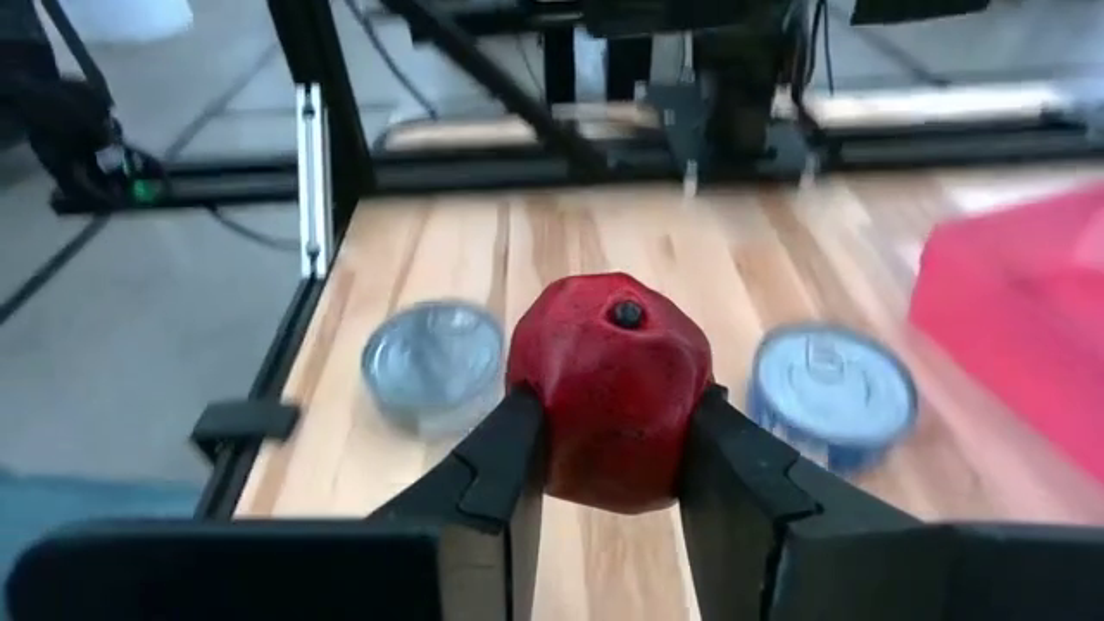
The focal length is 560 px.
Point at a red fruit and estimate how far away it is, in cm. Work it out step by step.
Pixel: (611, 356)
Edge pixels: (568, 498), (634, 280)
Apparent span = sqrt((634 - 568)**2 + (498 - 280)**2) = 228 px
Physical span ~ 4.0 cm
Distance from the camera = focal length * physical span / apparent span = 560 * 4.0 / 228 = 9.8 cm
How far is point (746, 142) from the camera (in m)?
0.505
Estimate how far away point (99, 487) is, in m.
0.536
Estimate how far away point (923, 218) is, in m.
0.468
